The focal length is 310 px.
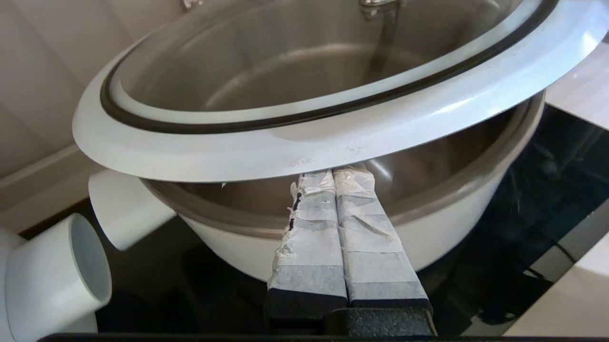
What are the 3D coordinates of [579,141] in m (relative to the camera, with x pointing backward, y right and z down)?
(-0.301, 0.269, -0.033)

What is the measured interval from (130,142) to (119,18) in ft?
0.968

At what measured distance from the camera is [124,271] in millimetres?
285

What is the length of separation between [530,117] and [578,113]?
0.215 metres

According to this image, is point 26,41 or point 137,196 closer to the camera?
point 137,196

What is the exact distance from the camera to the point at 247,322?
243mm

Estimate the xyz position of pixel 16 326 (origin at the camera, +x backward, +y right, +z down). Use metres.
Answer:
(-0.184, -0.172, 0.090)

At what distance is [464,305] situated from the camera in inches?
8.97

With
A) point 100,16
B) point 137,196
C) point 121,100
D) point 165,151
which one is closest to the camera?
point 165,151

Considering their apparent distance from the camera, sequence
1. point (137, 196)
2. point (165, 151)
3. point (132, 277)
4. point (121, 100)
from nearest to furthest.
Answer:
point (165, 151), point (121, 100), point (137, 196), point (132, 277)

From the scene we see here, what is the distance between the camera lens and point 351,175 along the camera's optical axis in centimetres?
11.7

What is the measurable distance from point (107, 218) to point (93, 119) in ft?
0.253

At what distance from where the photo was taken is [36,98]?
14.03 inches

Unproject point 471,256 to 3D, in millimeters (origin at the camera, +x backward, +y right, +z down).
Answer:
(-248, 134, 65)

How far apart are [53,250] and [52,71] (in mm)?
254

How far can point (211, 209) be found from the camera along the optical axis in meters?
0.176

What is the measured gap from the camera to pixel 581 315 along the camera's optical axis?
0.699 feet

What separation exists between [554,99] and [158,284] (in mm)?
452

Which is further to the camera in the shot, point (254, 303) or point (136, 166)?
point (254, 303)

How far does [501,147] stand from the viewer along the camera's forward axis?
171 mm

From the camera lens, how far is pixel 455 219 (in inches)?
7.46

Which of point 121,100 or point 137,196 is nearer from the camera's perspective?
point 121,100

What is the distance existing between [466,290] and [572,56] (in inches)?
6.84
